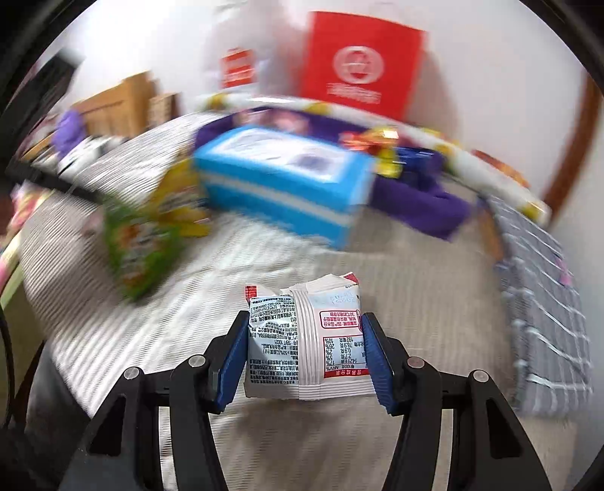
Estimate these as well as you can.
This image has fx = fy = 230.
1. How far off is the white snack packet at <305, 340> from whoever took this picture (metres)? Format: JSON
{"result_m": 0.100}
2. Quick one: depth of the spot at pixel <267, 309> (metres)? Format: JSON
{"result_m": 0.112}
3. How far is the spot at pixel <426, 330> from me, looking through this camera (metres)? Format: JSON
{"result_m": 0.157}
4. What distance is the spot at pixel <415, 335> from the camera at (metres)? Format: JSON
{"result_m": 0.153}
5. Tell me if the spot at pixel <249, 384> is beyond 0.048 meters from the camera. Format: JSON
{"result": true}
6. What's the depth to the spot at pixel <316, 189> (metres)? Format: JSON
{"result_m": 0.171}
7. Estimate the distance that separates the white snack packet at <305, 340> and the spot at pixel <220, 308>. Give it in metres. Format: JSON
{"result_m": 0.078}
